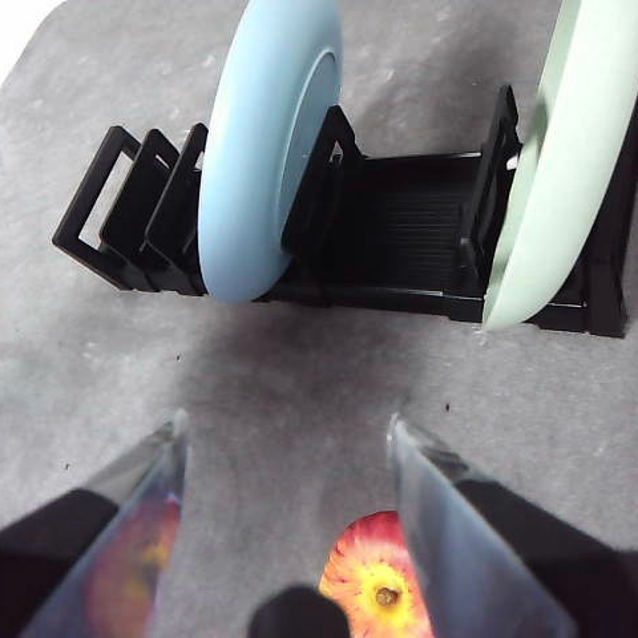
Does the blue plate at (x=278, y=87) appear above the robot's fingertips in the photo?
Yes.
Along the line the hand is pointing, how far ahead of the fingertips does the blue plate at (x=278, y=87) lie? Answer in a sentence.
To be level with the blue plate at (x=278, y=87), the gripper must still advance 7.2 in.
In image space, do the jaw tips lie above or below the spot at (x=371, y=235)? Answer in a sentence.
The jaw tips appear below the spot at (x=371, y=235) in the shot.
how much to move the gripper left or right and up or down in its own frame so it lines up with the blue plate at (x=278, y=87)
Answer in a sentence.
The alignment correction needed for the blue plate at (x=278, y=87) in the gripper's own frame is 0.2 in left and 2.8 in up.
